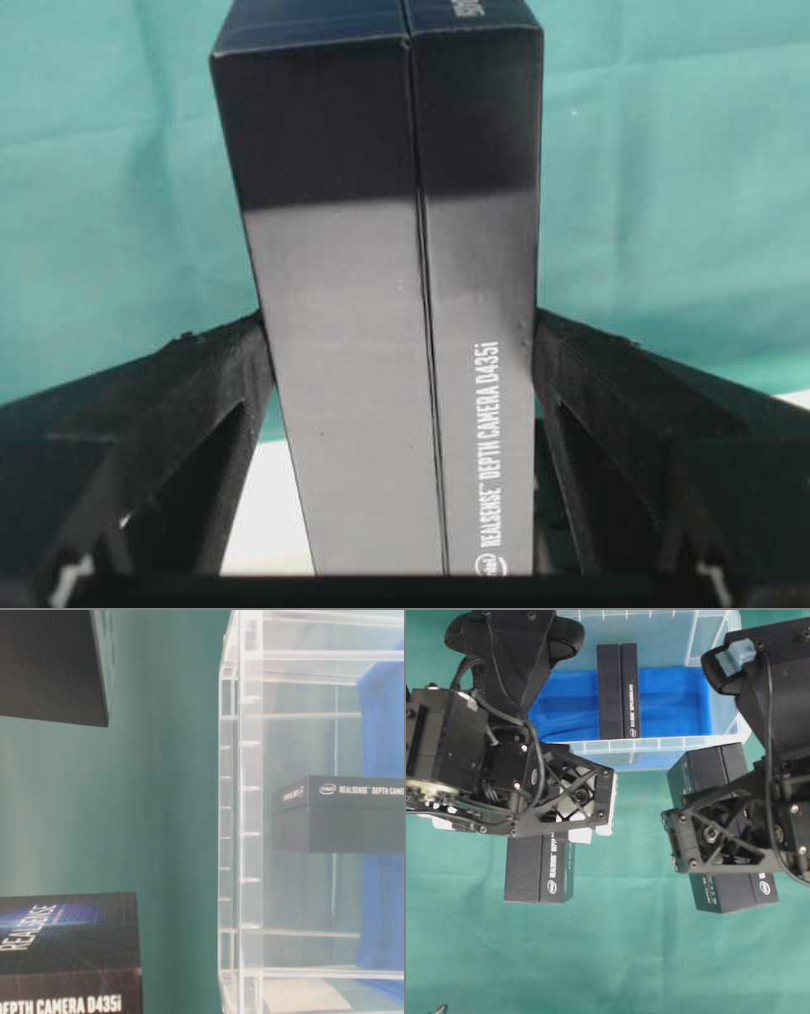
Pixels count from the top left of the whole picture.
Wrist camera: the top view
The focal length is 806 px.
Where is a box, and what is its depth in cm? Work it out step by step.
Pixel: (380, 317)
Opposite edges: (257, 287), (535, 287)
Size in pixels = 535 - 257 = 278 px
Actual size ≈ 5.1 cm
Depth = focal length · actual size / size in pixels = 806 · 5.1 / 278 = 14.8 cm
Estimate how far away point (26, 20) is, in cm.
40.8
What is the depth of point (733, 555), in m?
0.085
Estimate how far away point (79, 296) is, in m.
0.487
